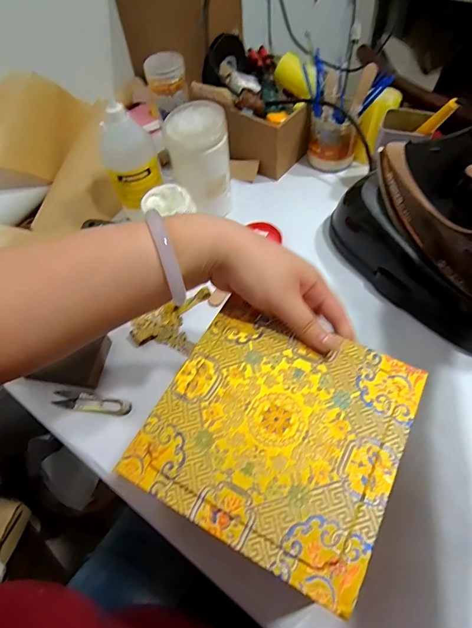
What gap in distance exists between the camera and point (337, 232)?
0.568 m

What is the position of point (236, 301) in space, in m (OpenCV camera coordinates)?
(0.000, -0.012, 0.358)

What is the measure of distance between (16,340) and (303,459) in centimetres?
22.8

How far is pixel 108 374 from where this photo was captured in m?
0.488

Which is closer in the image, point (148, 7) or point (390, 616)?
point (390, 616)

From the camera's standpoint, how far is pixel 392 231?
46.8cm

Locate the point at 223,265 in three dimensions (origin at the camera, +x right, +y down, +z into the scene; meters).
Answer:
(-0.010, -0.040, 0.314)

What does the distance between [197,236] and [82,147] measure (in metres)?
0.428

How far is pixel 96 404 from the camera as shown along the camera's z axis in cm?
46.8

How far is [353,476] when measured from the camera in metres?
0.269

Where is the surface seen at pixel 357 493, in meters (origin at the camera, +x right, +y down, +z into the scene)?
(0.084, 0.124, 0.263)

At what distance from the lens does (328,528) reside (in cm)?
25.3

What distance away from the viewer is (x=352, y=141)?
62.4 cm

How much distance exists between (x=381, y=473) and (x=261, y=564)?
0.101 metres

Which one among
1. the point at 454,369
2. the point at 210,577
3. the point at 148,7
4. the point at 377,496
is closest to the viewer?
the point at 377,496

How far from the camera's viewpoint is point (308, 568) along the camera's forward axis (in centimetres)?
24.4

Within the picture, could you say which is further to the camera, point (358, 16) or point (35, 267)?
point (358, 16)

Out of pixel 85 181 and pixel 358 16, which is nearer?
pixel 85 181

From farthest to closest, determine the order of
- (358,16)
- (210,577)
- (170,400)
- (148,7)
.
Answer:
(358,16) > (148,7) > (210,577) > (170,400)

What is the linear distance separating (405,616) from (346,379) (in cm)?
22.4

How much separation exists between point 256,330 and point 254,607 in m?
0.254

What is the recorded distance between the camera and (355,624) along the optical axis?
33.8cm

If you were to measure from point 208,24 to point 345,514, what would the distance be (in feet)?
2.237
